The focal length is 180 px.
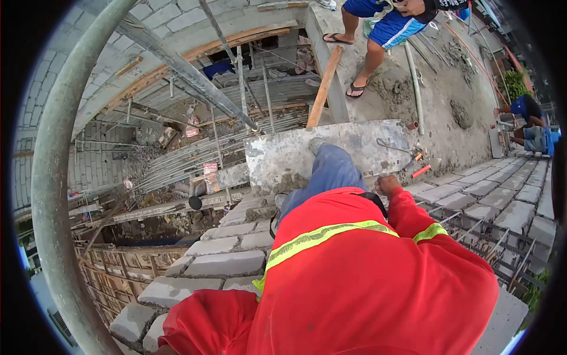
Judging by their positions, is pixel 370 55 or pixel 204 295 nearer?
pixel 204 295

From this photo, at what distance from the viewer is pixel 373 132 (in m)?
1.20

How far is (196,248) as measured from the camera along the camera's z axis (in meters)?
0.94

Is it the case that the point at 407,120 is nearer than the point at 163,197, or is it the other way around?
the point at 407,120

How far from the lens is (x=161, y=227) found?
180.07 inches

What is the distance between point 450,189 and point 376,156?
2.093 ft

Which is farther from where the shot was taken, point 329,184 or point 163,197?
point 163,197

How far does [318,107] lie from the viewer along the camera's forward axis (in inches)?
46.75

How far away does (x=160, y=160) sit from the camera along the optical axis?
13.660 feet

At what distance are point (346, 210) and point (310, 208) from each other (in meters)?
0.08

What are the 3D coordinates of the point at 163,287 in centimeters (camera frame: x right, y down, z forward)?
(-51.5, 43.1, 51.5)

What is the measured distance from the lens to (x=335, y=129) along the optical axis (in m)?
1.19

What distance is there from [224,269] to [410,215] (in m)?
0.73

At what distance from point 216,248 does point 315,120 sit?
104.1cm

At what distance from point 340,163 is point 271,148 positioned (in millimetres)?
693

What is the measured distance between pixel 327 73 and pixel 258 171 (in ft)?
2.92

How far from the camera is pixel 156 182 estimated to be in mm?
4051

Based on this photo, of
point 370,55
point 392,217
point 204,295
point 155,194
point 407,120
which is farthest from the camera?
point 155,194

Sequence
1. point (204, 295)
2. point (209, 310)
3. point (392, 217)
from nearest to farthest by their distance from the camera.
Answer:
point (209, 310)
point (204, 295)
point (392, 217)

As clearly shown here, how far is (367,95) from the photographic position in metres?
1.26

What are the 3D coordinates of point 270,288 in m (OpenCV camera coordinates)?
(-0.027, 0.162, 0.241)

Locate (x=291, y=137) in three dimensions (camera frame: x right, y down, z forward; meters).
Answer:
(0.016, -0.296, 1.190)

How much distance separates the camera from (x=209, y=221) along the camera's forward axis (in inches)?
198.10
